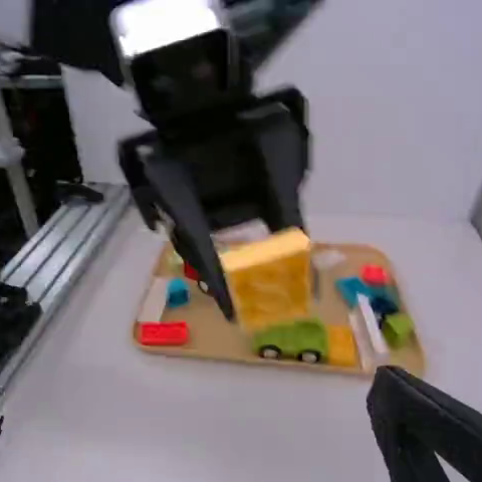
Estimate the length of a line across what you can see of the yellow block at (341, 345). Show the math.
Real size ≈ 3.2 cm
Endpoints: (329, 346), (354, 345)
Size in pixels = √((354 − 329)² + (346 − 345)²) = 25 px
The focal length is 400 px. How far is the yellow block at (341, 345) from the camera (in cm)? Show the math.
Depth = focal length × real size ÷ size in pixels = 400 × 3.2 ÷ 25 = 51.2 cm
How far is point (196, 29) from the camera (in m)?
0.14
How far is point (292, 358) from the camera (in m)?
0.50
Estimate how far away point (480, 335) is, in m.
0.52
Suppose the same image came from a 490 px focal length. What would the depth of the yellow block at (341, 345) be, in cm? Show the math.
Depth = focal length × real size ÷ size in pixels = 490 × 3.2 ÷ 25 = 62.7 cm
